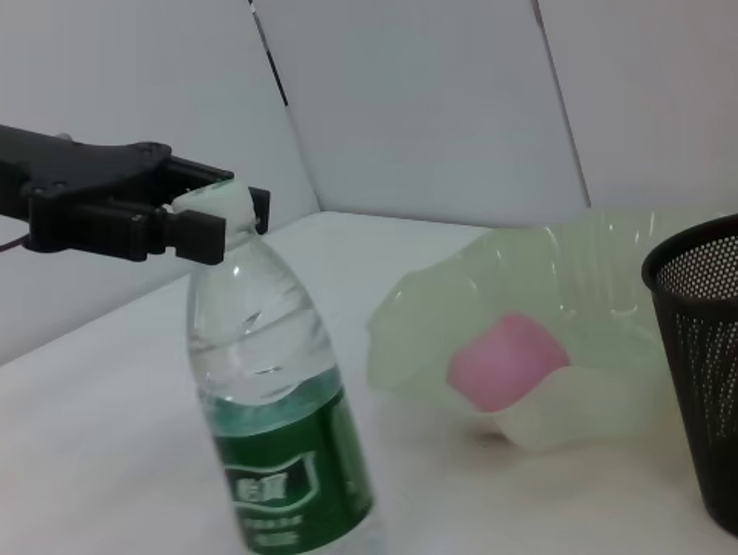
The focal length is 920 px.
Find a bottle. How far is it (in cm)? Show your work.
Pixel: (262, 362)
Endpoints: (201, 396), (333, 359)
Size in the image = √((333 − 201)² + (396 − 359)²) = 137 px
Actual size ≈ 5.7 cm
Distance = focal length × actual size / size in the image = 920 × 5.7 / 137 = 38.3 cm
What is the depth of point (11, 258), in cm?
88.3
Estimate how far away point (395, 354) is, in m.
0.496
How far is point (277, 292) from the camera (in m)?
0.385
